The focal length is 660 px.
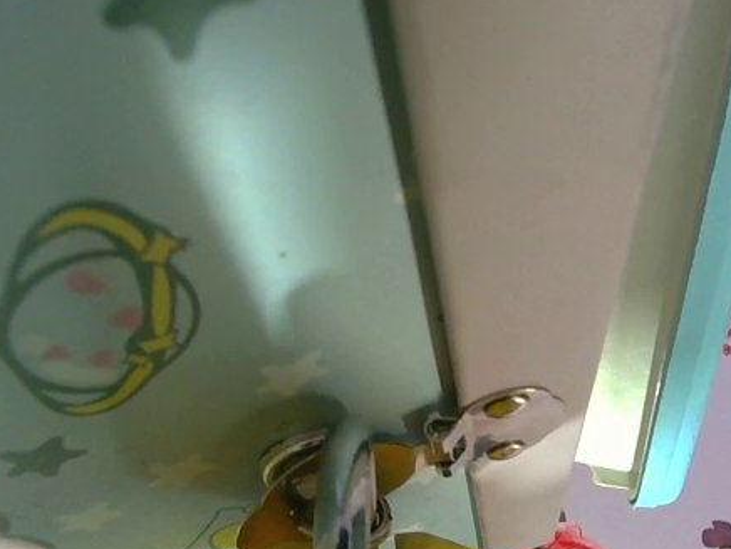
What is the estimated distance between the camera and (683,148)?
0.659 feet

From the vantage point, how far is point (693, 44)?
184 mm

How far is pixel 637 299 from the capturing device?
23.7 cm

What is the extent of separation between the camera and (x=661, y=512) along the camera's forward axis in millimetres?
606

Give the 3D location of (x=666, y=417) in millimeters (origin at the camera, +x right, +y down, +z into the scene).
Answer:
(118, 56, 255)

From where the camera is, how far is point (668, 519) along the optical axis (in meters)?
0.602

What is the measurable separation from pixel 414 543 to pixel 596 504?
24.07 inches

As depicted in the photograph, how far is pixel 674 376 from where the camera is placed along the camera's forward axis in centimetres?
24.2

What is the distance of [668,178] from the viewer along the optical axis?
20.9 cm

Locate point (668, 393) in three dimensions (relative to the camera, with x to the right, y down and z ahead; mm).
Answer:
(115, 45, 248)

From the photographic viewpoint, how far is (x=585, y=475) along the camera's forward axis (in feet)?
2.087

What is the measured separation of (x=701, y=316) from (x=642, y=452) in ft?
0.250

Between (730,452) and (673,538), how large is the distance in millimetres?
102

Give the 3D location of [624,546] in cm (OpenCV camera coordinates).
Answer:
(24.1, 25.3, 59.8)

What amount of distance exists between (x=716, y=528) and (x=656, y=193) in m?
0.512

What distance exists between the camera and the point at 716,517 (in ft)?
1.956
